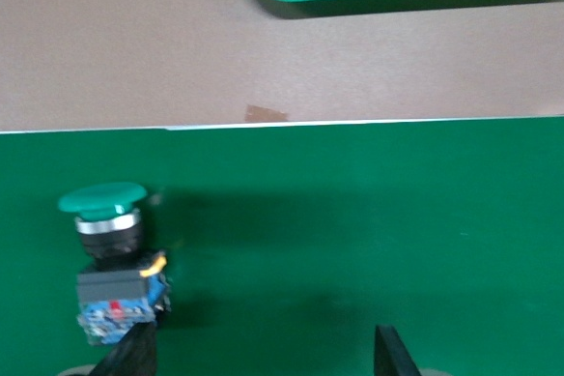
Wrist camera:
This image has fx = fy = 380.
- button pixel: [113, 260]
